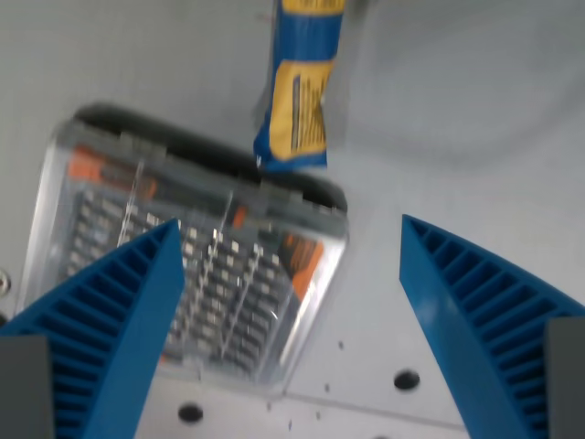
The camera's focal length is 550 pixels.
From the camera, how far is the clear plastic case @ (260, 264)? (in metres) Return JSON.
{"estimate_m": 0.324}
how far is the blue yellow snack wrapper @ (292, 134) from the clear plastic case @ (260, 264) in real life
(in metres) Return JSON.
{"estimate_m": 0.083}
